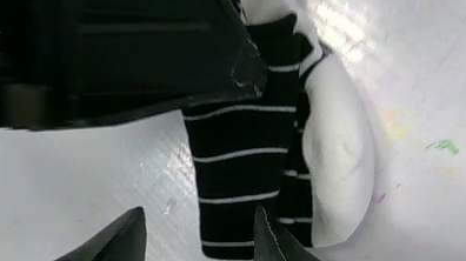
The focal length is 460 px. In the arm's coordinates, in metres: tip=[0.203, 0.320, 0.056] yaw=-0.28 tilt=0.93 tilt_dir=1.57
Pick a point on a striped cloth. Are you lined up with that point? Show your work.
Striped cloth: at (245, 144)
Going straight down, the gripper lands at: (224, 214)
Offset right in the picture ≈ 0.009 m
Offset up in the picture ≈ 0.026 m
Picture right, in the arm's axes = (cos(yaw), sin(yaw)) = (cos(-0.28), sin(-0.28)) = (0.961, -0.276)
Picture up, in the arm's axes = (-sin(yaw), cos(yaw)) = (0.276, 0.961)
Move = offset right × picture right + offset up × picture up = 0.009 × (0.961, -0.276) + 0.026 × (0.276, 0.961) = (0.016, 0.023) m
New position = tip + move = (0.203, 0.320) + (0.016, 0.023) = (0.219, 0.343) m
Length of the move = √(0.016² + 0.023²) = 0.028 m
Lined up (within 0.02 m)? 0.028 ≥ 0.02, so no
